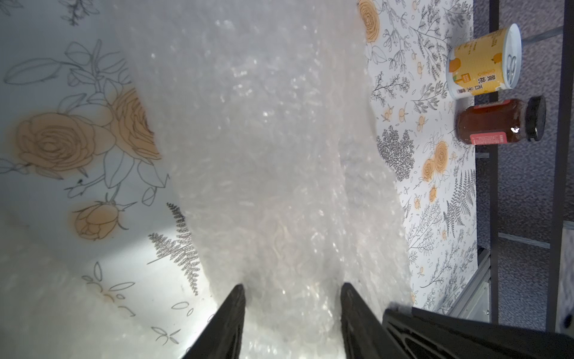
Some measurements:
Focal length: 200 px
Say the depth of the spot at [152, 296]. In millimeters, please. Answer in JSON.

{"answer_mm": 121}

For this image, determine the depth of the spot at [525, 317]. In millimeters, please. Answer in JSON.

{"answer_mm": 466}

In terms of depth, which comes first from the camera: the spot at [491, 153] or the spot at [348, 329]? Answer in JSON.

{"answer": "spot at [348, 329]"}

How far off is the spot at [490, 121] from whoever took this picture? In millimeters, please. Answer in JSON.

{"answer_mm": 293}

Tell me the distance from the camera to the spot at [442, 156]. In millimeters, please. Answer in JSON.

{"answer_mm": 312}

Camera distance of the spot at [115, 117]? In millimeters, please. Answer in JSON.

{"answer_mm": 107}

